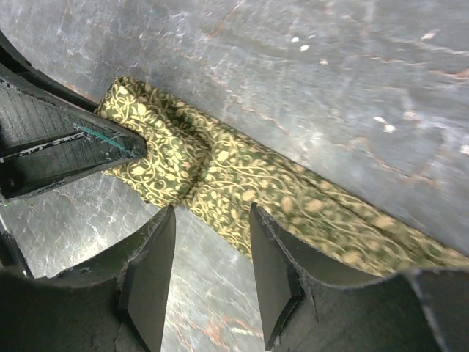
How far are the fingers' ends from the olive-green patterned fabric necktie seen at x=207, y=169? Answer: 4.5 cm
